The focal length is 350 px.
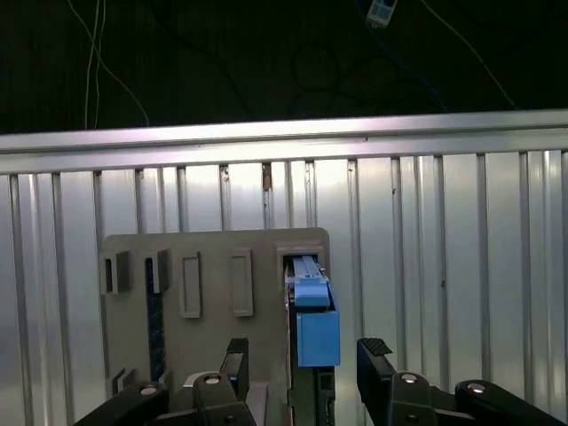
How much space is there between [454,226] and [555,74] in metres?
1.105

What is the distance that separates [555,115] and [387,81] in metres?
0.819

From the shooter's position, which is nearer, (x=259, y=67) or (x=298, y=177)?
(x=298, y=177)

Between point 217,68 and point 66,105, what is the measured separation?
0.493 m

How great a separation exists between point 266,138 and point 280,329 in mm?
177

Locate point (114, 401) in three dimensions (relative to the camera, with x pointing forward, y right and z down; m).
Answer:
(0.098, -0.047, 0.052)

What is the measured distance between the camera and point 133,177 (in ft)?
1.082

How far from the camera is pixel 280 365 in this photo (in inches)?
12.71

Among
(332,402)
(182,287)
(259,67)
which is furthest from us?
(259,67)

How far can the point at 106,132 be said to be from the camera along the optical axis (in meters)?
0.328

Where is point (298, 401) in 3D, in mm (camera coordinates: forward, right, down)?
(175, 8, 92)

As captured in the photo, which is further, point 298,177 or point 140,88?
point 140,88

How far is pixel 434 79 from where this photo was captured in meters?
1.072

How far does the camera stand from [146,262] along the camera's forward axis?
300 millimetres

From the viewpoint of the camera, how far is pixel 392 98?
1070mm

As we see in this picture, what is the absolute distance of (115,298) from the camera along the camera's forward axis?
325mm

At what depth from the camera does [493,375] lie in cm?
32.9

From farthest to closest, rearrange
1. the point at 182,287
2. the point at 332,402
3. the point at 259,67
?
the point at 259,67 → the point at 182,287 → the point at 332,402

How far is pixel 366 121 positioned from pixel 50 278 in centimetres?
33.4

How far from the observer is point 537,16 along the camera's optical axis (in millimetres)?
1068

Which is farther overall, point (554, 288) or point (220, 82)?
point (220, 82)

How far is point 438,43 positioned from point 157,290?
113.8 centimetres

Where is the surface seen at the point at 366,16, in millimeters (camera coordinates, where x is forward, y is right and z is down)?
(1068, 261, -613)
